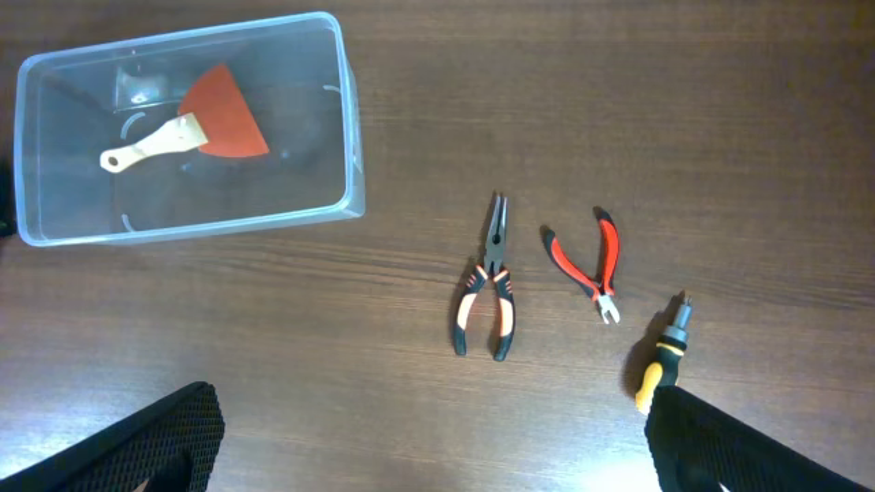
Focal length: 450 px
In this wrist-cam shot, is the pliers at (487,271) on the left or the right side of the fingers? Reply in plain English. Right, I think.
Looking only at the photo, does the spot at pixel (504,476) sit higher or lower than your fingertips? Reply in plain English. In the photo, the spot at pixel (504,476) appears lower than the fingertips.
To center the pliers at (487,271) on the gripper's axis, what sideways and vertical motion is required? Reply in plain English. Go 53 millimeters right and 141 millimeters down.
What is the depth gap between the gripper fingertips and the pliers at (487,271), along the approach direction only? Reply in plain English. 329 millimeters ahead.
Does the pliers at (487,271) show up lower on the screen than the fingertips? No.
